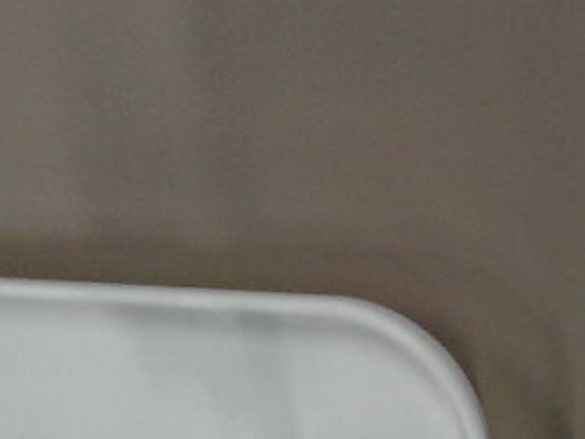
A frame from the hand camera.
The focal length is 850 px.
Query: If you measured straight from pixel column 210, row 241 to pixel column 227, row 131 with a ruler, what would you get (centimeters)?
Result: 2.6
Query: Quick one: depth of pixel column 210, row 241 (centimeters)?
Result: 20.1
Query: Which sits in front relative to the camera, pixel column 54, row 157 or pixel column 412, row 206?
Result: pixel column 412, row 206
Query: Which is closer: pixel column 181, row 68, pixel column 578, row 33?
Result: pixel column 578, row 33
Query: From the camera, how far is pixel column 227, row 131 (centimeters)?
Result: 19.4
